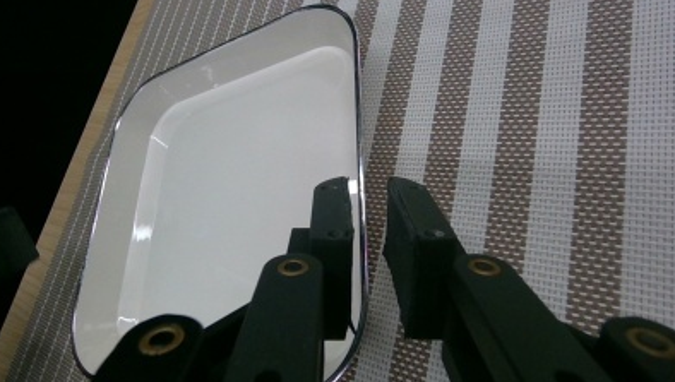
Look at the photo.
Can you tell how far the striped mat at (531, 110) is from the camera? 0.118 metres
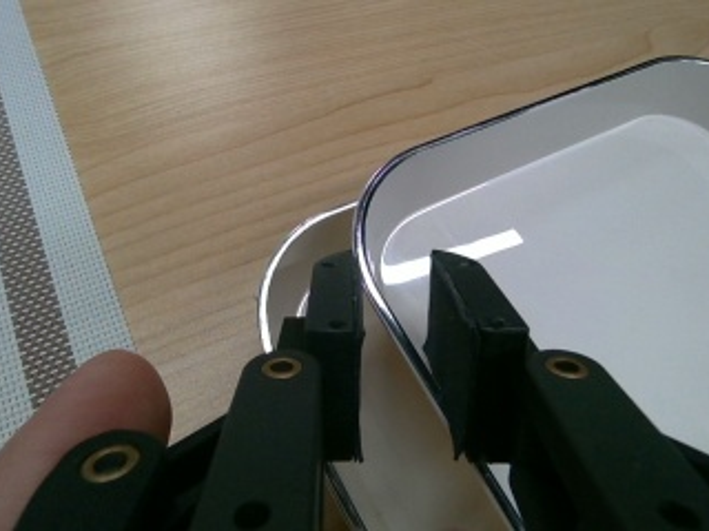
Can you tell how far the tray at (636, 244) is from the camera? 0.147 metres
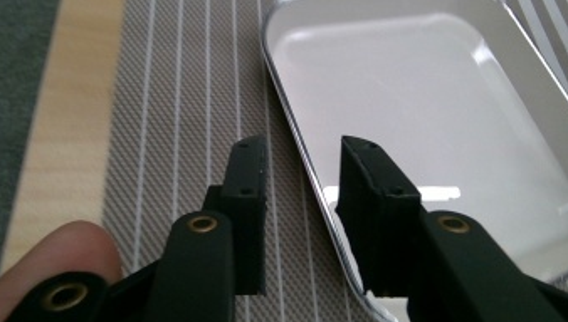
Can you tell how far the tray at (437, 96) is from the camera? 0.190 metres
